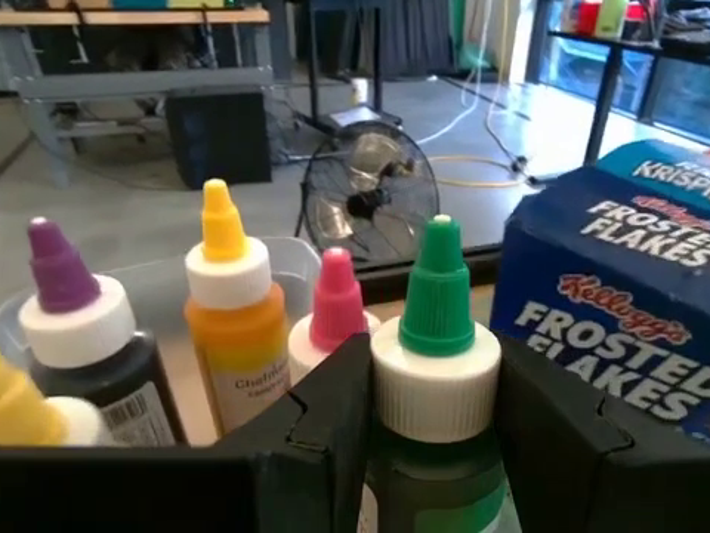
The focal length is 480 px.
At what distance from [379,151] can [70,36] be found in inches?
72.38

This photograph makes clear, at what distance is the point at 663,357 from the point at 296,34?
3.764m

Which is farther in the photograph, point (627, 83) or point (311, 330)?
point (627, 83)

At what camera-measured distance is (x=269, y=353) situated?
175mm

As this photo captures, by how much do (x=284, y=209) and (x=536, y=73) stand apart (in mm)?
3188

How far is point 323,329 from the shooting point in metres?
0.121

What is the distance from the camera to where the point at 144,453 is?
0.037 m

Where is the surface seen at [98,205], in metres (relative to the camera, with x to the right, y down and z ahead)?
(-1.253, -0.300, 2.416)

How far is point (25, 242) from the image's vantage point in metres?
2.128

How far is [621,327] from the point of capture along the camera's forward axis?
4.47 inches

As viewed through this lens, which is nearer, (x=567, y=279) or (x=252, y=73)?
(x=567, y=279)

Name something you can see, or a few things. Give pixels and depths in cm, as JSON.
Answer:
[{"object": "green-capped bottle", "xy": [435, 372], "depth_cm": 8.6}]

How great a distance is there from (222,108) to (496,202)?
1434mm

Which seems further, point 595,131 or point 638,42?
point 595,131

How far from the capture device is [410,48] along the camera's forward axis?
433.3cm

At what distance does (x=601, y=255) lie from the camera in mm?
112

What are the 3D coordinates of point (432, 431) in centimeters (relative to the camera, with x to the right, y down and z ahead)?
(1.5, 3.1, 8.8)

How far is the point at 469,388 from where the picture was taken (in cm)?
8.6
